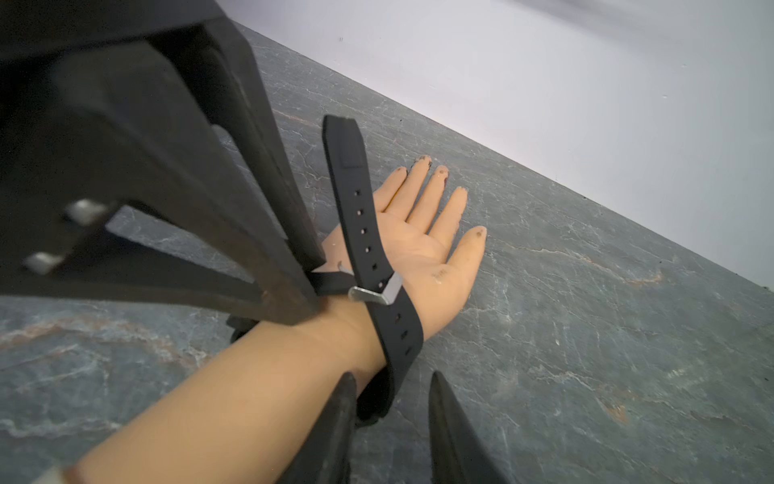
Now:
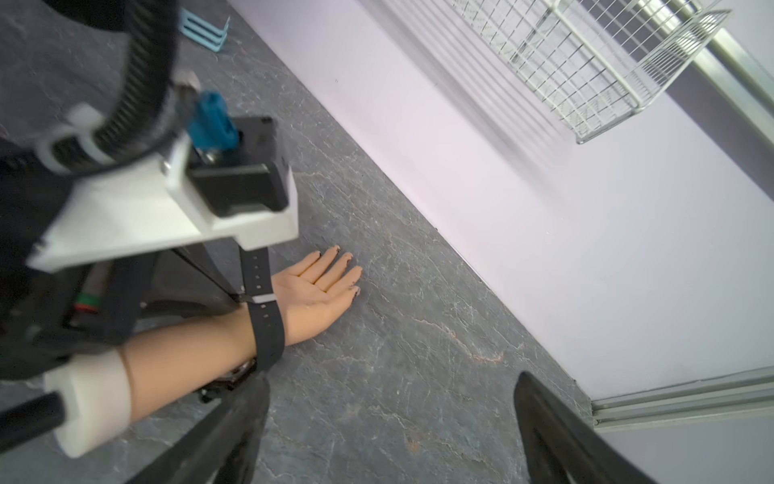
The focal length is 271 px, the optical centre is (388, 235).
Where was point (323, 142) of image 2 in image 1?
[346, 99]
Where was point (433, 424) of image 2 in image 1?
[628, 376]
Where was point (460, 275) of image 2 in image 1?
[558, 196]
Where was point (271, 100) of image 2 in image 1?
[278, 73]
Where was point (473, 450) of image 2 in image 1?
[703, 403]
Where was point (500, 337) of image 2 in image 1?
[644, 253]
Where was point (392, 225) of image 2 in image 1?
[455, 159]
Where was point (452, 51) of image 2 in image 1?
out of view
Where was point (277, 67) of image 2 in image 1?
[276, 48]
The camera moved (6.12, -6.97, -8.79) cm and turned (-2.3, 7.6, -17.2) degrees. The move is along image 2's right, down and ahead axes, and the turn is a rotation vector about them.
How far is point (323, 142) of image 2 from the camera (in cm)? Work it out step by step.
In image 1: (346, 99)
Lens distortion: small, but non-square pixels can throw off triangulation
Depth by eye ~ 47.2 cm
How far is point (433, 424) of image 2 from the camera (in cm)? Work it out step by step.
In image 1: (628, 376)
Lens distortion: small, but non-square pixels can throw off triangulation
Depth by eye ~ 31.0 cm
